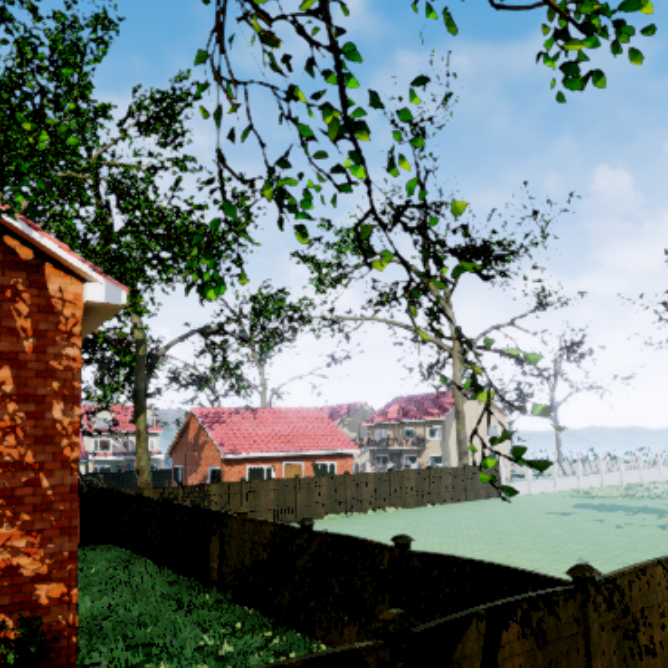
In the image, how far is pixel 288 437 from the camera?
3985cm

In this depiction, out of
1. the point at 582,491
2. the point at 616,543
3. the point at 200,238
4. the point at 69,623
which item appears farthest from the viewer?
the point at 582,491

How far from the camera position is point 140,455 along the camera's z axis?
33559mm

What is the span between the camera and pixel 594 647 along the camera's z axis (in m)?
6.61

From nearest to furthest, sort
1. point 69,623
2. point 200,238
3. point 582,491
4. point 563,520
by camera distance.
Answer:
1. point 200,238
2. point 69,623
3. point 563,520
4. point 582,491

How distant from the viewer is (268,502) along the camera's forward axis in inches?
1180

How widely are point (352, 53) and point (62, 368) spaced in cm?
722

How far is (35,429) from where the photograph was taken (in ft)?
28.3

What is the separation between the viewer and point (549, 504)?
35.8 metres

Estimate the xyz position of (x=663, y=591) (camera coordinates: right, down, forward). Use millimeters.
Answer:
(4630, 3641, 7788)

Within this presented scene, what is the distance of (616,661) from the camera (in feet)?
22.8

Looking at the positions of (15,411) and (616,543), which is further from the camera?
(616,543)

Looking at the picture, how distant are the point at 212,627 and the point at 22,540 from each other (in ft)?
18.7

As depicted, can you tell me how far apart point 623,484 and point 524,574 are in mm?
47785

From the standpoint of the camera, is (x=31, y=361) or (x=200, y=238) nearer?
(x=200, y=238)

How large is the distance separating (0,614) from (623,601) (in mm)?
8531

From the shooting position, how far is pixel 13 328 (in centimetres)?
875

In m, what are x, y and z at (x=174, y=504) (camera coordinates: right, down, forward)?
(-5.25, 5.72, 18.79)

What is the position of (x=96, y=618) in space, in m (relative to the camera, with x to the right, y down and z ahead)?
(-5.49, 6.64, 12.95)

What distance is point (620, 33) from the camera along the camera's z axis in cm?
424

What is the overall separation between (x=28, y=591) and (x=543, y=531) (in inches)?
879

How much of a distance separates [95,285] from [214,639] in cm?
742

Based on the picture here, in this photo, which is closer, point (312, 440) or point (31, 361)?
point (31, 361)
